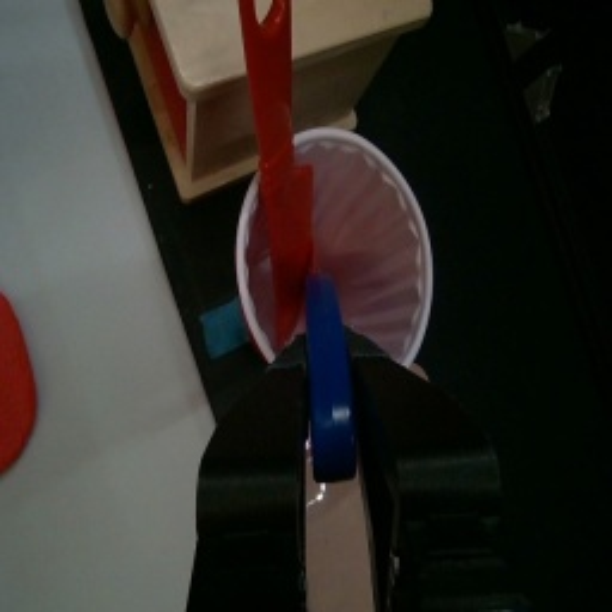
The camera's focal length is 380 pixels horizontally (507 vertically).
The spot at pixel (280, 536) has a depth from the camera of 0.07 m.
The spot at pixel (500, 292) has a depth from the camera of 0.35 m.
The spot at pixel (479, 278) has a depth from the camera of 0.34 m.
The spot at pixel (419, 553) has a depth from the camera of 0.07 m.
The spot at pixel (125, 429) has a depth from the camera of 0.23 m.
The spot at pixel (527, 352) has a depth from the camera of 0.35 m.
